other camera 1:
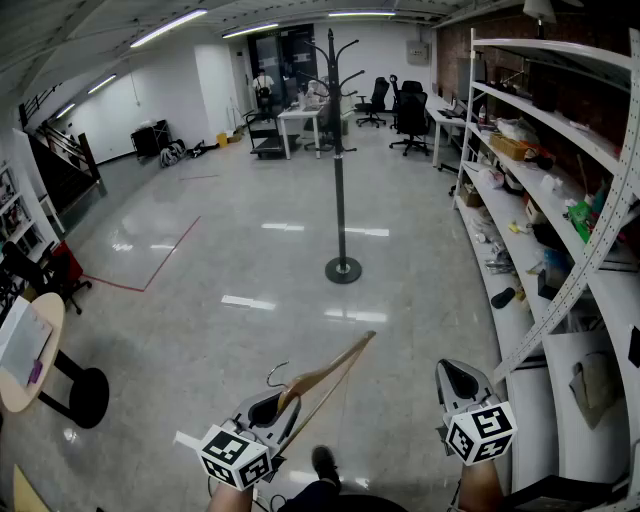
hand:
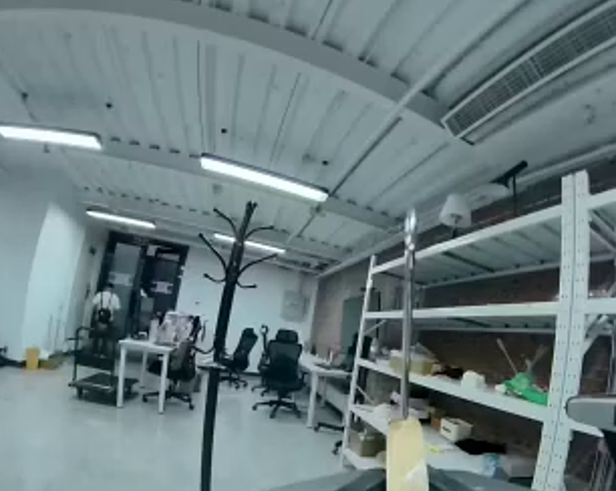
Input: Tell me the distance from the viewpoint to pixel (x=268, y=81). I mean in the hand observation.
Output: Roughly 233 cm
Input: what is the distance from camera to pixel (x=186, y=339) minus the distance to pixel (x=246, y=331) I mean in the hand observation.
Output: Roughly -191 cm
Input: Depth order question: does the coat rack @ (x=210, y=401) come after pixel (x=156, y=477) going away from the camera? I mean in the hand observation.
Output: Nope
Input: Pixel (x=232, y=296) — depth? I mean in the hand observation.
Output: Roughly 141 cm
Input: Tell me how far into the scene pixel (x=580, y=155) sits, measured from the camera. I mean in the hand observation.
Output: Roughly 144 cm
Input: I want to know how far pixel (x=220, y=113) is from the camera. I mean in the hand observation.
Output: Roughly 283 cm
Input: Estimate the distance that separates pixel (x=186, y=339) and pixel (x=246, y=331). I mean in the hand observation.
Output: Roughly 200 cm
